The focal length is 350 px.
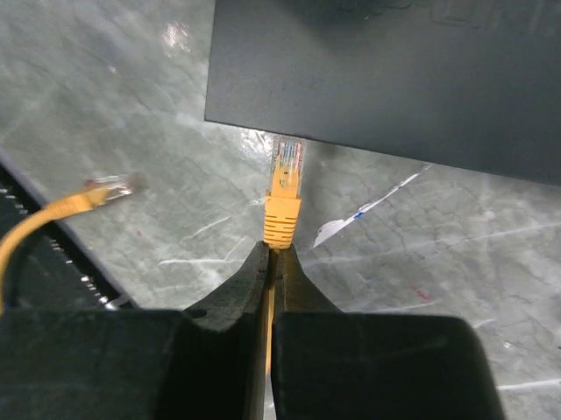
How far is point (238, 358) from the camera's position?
51mm

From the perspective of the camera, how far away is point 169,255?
0.594 ft

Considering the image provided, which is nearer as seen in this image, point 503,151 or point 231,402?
point 231,402

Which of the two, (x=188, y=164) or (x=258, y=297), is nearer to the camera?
(x=258, y=297)

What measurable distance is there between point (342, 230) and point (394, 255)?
1.04 inches

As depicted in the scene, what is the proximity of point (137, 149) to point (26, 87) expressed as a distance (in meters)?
0.065

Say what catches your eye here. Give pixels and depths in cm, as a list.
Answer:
- box (377, 79): 11.7 cm
- plug (284, 199): 12.6 cm

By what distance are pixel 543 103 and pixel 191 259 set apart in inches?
6.35

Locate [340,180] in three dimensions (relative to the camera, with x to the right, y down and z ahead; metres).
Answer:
(0.024, -0.012, 0.154)

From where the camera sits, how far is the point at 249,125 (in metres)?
0.130

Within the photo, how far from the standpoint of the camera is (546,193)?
0.140 metres

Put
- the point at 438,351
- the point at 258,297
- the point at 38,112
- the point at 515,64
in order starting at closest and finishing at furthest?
the point at 438,351 → the point at 258,297 → the point at 515,64 → the point at 38,112

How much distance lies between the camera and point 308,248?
16.5 centimetres

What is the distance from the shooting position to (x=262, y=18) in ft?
0.388

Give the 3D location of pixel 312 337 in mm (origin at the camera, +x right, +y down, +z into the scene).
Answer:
(2, 12, 32)

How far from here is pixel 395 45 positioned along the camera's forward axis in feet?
0.369

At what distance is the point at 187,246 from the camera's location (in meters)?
0.178

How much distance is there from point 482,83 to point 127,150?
0.154 metres
